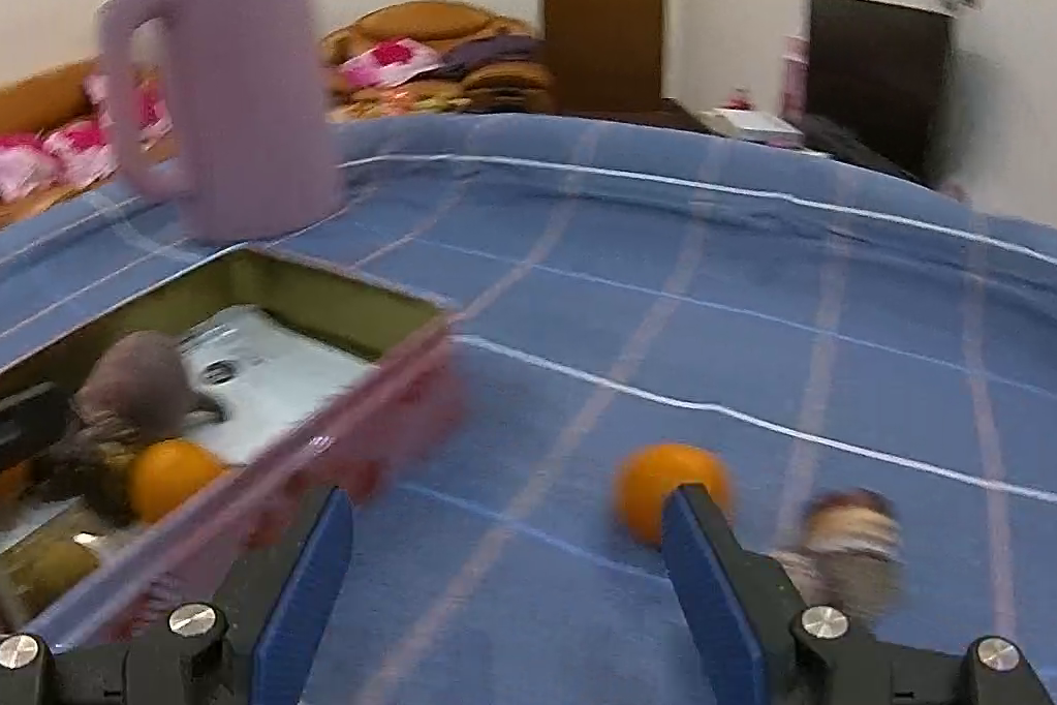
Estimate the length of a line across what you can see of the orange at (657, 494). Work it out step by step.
True size ≈ 3.7 cm
Endpoints: (619, 513), (722, 463)
Apparent size = √((722 - 619)² + (513 - 463)²) = 114 px
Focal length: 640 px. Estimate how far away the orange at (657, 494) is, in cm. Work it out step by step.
Depth = focal length × true size / apparent size = 640 × 3.7 / 114 = 20.8 cm
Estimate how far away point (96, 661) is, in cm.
6.1
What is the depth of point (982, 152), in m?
1.20
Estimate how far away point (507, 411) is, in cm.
26.2
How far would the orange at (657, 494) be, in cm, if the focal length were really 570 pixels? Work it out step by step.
Depth = focal length × true size / apparent size = 570 × 3.7 / 114 = 18.5 cm
